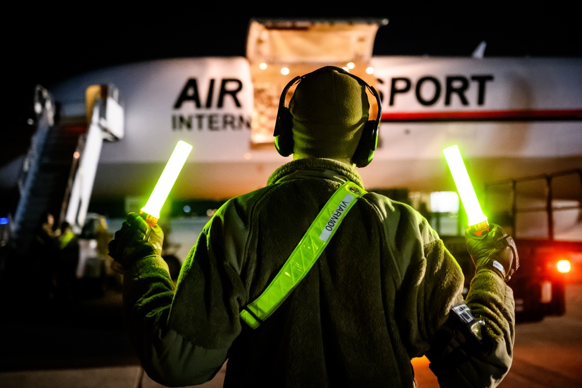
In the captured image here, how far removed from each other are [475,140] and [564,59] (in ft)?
10.7

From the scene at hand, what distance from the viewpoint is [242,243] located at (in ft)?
3.47

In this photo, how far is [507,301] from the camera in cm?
123

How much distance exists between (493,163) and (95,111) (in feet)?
29.6

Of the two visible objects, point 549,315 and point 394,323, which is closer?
point 394,323

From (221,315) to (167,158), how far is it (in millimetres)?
8711

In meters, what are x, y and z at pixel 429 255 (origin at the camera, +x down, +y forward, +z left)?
(0.18, 1.13, -0.40)

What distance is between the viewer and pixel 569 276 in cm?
537

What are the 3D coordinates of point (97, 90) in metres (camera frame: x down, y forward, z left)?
(-2.27, 8.54, 4.27)

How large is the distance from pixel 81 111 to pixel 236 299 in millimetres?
10365

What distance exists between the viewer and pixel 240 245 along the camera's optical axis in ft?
3.47

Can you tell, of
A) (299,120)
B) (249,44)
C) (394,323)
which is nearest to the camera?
(394,323)

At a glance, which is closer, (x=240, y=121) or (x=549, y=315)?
(x=549, y=315)

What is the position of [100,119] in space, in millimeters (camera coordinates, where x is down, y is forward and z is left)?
(-1560, 8109, 3986)

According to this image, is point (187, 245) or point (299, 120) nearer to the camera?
point (299, 120)

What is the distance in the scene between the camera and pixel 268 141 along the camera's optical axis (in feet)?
30.6

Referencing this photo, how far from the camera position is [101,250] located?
344 inches

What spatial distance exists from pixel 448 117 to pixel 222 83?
212 inches

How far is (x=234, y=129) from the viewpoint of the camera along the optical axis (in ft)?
29.8

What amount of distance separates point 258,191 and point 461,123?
360 inches

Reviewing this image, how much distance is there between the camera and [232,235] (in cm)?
106

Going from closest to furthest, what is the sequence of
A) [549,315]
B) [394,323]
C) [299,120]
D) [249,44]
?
[394,323] → [299,120] → [549,315] → [249,44]

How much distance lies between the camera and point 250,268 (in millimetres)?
1062
